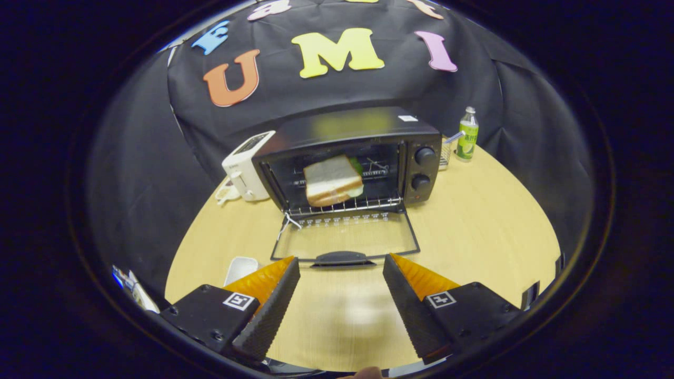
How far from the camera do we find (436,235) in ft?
0.925

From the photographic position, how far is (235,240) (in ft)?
1.137

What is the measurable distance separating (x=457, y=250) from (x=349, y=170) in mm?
275

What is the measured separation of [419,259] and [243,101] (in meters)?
0.862

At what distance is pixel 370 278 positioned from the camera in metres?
0.243

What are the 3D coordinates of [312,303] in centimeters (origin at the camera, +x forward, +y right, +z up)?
(21.6, -4.8, -21.0)

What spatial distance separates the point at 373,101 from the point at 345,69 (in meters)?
0.203

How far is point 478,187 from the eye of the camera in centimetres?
34.4

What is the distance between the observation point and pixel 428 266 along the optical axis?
0.236 m

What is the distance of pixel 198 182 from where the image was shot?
0.690 m

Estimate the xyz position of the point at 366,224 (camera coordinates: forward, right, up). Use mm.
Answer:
(335, 50, -75)

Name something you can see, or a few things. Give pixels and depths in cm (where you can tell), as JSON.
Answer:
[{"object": "wire basket", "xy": [446, 151]}, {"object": "round wooden table", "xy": [474, 226], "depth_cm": 26.7}, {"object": "white pop-up toaster", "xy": [246, 165], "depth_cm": 36.1}, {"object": "green-labelled bottle", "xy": [467, 136], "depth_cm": 36.4}, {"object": "sandwich", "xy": [333, 182], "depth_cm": 30.9}, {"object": "door", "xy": [344, 239], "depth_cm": 31.4}]

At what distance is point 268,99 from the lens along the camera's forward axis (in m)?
0.553

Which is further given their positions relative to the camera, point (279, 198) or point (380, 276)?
point (279, 198)

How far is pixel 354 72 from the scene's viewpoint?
0.513 metres

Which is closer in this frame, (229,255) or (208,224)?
(229,255)

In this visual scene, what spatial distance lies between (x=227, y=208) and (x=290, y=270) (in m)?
0.478

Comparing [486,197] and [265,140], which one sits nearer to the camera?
[486,197]
